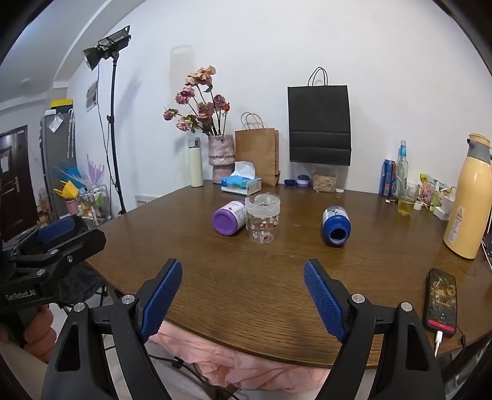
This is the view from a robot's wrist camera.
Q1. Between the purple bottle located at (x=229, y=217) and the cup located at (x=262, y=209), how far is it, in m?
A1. 0.083 meters

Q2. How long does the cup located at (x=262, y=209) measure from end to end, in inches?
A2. 4.3 inches

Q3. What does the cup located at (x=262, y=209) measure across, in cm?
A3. 6.5 centimeters

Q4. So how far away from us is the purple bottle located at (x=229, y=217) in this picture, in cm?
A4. 40.5 centimeters

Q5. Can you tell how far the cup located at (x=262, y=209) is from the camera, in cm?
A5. 35.5 centimeters

